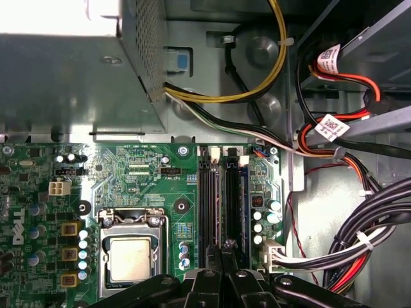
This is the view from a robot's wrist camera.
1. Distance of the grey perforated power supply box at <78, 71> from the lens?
I'd say 3.2 in.
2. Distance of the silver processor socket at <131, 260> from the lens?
I'd say 7.4 in.
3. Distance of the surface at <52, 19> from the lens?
I'd say 2.3 in.
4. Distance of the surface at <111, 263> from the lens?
I'd say 7.3 in.
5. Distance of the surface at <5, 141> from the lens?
I'd say 7.7 in.
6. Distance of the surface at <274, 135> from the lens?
I'd say 7.9 in.
